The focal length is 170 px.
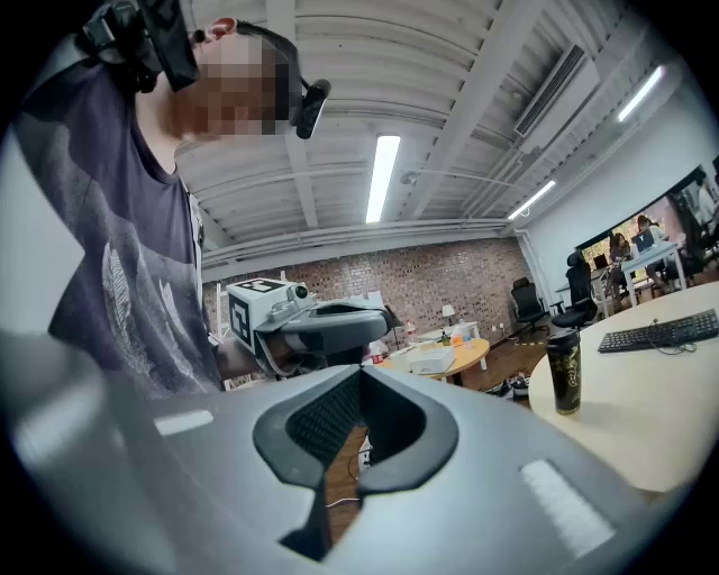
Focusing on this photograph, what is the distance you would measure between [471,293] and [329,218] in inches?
119.09

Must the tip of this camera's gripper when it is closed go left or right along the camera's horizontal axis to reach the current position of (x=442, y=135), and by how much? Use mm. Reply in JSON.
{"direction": "right", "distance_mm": 933}

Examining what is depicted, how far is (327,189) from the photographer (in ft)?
7.054

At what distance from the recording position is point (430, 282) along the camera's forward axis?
298.7 cm

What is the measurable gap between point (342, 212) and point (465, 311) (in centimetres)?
287.2

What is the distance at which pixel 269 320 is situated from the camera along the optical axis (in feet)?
0.587

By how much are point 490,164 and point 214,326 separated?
5368 mm

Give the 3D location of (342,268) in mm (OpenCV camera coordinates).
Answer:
(-357, -253, 2839)

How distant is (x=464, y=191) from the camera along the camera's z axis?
2.610 meters

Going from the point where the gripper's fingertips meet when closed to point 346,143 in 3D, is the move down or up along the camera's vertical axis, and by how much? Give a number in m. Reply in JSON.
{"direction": "up", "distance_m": 1.605}

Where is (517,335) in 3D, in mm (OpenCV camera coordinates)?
(3244, 1083, 2761)

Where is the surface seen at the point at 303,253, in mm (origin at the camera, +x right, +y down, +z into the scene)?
(-1015, -526, 2789)

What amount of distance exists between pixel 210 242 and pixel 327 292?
1.990 m

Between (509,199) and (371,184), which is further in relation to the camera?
(509,199)

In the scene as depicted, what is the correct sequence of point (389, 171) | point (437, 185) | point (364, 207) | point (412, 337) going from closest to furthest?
point (389, 171), point (412, 337), point (437, 185), point (364, 207)

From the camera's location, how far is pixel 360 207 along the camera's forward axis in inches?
104.80

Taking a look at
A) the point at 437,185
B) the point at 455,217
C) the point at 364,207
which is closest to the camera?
the point at 437,185

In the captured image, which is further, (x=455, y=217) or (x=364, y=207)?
(x=455, y=217)

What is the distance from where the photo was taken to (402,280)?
2927 mm

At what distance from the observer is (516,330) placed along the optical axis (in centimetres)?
291.7

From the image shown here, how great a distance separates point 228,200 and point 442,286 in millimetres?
3694

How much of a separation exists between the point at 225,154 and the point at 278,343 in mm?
2323

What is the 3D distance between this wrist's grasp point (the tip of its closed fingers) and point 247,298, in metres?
0.142

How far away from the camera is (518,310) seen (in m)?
2.690

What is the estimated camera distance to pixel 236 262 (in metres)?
2.606

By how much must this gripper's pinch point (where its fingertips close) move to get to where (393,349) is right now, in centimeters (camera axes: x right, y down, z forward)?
(49.6, 100.3, 248.1)

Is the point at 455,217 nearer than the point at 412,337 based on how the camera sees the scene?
No
